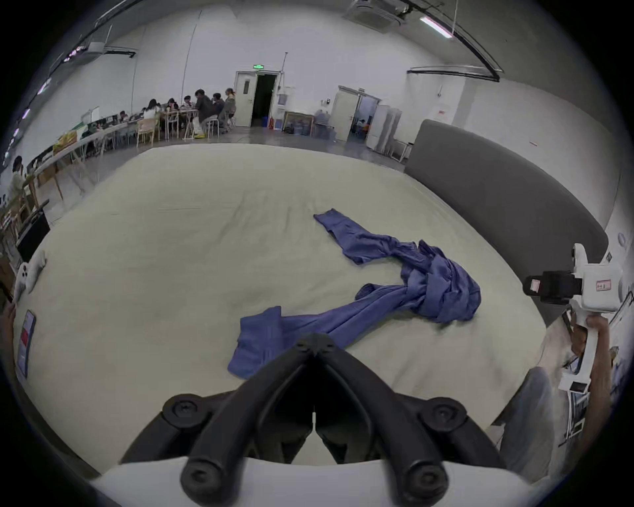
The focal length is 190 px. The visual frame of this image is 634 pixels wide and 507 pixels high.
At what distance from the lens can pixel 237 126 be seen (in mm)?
5203

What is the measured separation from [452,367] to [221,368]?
1.173ft

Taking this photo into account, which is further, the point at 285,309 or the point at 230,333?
the point at 285,309

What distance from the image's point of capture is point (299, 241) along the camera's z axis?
389 mm

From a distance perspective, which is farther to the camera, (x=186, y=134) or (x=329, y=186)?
(x=186, y=134)

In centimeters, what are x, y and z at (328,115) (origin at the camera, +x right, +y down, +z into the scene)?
(38.3, -482.6, 536.5)

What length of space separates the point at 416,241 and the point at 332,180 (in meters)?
0.41

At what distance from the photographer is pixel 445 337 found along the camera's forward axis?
27.5cm

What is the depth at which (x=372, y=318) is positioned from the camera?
257 mm

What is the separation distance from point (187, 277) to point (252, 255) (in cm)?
12.4

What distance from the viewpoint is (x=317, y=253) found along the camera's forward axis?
37.2 centimetres

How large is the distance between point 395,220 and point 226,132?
560.3 centimetres

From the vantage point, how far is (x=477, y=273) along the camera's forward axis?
470mm

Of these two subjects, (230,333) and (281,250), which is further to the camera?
(281,250)

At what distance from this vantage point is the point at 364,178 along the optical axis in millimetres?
864

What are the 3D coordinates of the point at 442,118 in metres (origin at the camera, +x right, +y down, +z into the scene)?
(5.234, -5.669, 5.281)

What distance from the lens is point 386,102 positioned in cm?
541.9
